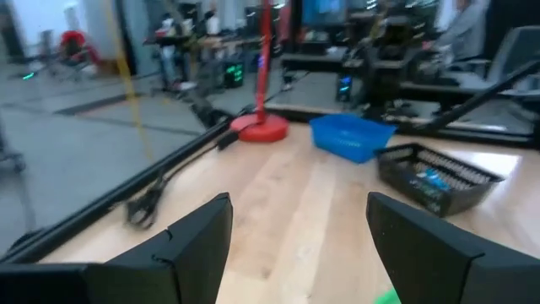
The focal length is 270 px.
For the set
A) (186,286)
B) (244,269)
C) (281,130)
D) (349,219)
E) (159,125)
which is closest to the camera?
(186,286)

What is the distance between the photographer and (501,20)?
2881 mm

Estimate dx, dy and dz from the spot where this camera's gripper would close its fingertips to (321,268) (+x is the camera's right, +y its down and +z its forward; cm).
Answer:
(4.4, 10.7, 19.2)

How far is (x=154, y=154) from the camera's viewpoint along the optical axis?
2.576 meters

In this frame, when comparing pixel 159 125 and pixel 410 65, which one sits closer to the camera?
pixel 410 65

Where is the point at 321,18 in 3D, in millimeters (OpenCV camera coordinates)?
(216, -596, 1187)

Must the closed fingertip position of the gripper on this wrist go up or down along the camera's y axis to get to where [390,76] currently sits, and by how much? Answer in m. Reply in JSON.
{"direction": "up", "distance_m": 0.170}

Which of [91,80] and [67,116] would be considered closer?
[67,116]

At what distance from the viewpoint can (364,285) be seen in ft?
0.925

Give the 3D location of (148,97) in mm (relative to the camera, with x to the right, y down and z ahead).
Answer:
(-2073, -961, 4569)

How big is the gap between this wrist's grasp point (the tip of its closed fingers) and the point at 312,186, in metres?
0.362

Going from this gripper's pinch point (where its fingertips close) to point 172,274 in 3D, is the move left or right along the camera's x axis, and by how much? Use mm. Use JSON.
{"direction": "left", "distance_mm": 31}

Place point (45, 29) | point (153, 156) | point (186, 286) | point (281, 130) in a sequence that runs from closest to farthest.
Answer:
point (186, 286) < point (281, 130) < point (153, 156) < point (45, 29)

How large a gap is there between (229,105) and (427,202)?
12.861ft

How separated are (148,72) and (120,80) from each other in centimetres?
63.5

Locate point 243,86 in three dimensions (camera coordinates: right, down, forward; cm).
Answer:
(-56.4, -133.1, 533.7)

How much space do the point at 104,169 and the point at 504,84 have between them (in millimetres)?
2618

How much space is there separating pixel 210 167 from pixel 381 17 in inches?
17.98

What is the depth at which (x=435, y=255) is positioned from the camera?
0.068 m

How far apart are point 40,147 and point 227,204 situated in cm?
347.2

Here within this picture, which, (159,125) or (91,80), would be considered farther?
(91,80)

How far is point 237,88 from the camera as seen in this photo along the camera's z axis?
5222 mm

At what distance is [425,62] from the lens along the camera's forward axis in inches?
19.80

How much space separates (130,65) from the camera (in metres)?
5.421

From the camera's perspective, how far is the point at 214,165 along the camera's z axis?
0.530 metres

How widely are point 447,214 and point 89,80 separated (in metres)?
6.719

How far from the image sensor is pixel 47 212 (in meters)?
1.772
